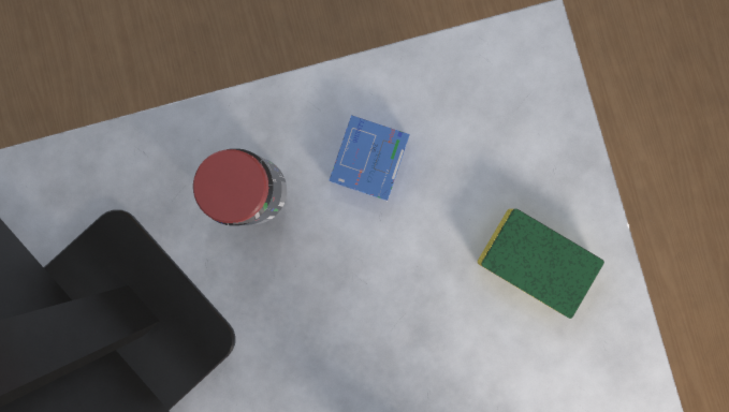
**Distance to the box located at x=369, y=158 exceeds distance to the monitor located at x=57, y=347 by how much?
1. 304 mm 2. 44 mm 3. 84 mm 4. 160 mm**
4

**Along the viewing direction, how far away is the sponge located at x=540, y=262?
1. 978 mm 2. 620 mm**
2

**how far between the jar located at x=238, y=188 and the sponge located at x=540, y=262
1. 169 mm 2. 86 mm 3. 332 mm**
3

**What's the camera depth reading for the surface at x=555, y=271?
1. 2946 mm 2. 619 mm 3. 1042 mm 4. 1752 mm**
2

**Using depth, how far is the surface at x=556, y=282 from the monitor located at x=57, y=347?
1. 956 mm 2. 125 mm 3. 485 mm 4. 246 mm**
3

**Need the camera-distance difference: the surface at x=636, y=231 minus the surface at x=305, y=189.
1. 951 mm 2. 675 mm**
2

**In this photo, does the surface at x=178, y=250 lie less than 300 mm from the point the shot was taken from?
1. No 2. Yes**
1

